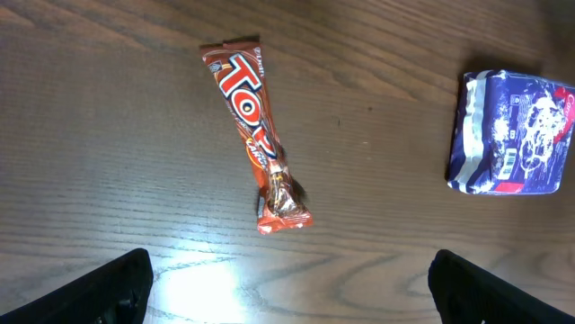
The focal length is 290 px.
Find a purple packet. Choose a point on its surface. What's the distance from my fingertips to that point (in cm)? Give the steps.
Where the fingertips would meet: pixel (287, 266), depth: about 9.5 cm
Purple packet: pixel (516, 112), depth: about 29.7 cm
Ahead = object depth - fingertip depth = 29.7 - 9.5 = 20.2 cm
Right of the fingertips: about 23.3 cm
Down from the fingertips: about -8.6 cm
Total distance = sqrt(ahead^2 + right^2 + down^2) = sqrt(20.2^2 + 23.3^2 + (-8.6)^2) = 32.0 cm
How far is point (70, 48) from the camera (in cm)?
21.9
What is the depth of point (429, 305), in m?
0.380
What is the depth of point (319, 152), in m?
0.295
